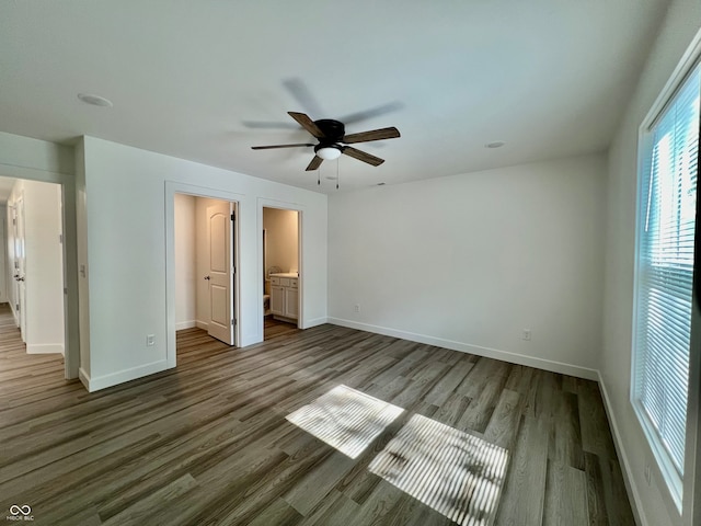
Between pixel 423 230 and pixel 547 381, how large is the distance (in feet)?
7.90

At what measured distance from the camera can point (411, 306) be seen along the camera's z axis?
455 centimetres

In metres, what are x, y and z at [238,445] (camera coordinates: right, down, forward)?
(-0.81, 1.32, 2.09)

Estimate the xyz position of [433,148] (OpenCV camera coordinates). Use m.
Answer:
(0.87, -1.20, 3.04)

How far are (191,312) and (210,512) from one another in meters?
4.25

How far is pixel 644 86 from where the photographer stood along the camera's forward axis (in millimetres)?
1713

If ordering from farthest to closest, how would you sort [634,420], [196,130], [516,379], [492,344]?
[492,344]
[516,379]
[196,130]
[634,420]

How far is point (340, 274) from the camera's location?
214 inches

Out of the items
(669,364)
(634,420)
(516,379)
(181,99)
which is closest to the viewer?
(669,364)

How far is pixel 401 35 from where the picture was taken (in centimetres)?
147

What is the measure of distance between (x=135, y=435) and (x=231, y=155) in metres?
2.75

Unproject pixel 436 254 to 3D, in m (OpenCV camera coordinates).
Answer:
(1.27, -0.12, 4.27)

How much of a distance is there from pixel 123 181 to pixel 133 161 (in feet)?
0.78

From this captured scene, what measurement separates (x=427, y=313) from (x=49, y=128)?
4.69m

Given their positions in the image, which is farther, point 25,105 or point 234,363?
point 234,363

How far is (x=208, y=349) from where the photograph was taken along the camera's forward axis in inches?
162

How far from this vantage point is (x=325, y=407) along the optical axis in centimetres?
262

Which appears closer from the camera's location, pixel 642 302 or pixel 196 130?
pixel 642 302

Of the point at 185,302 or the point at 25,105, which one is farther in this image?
the point at 185,302

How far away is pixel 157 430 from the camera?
2256 mm

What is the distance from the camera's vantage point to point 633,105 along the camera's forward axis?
1.98m

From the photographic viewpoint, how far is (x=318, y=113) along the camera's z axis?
2.25 meters

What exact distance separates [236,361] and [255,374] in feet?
1.78
